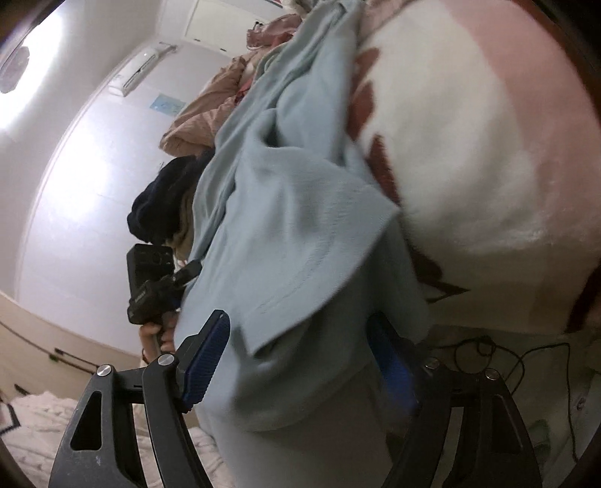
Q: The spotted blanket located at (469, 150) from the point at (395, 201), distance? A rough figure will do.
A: 32 millimetres
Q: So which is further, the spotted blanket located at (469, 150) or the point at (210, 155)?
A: the point at (210, 155)
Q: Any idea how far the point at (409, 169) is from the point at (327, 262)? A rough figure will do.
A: 41 millimetres
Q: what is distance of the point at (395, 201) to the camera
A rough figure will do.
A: 72 millimetres
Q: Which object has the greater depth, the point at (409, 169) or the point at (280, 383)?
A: the point at (280, 383)
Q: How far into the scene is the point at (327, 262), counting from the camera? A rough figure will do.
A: 75 millimetres
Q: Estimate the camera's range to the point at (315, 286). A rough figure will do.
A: 77 millimetres
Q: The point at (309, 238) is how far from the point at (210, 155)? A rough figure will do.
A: 511 millimetres
